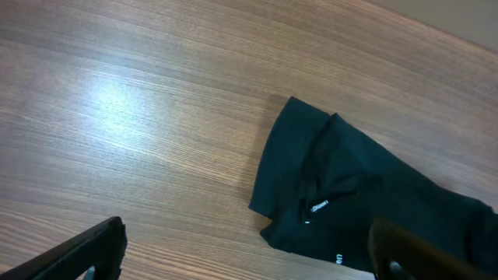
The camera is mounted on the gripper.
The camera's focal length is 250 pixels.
Report the depth value at the black fabric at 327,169. [cm] Roughly is fine. Spell it out.

thirty-nine centimetres

For the next grasp on the white logo at 319,206, shift left or shift right?

right

Report the distance the white logo at 319,206 lies ahead of the fingertips along the gripper's heading. [cm] Roughly is fine. Spell it out.

twenty-three centimetres

left or right of the gripper, the black fabric?

right

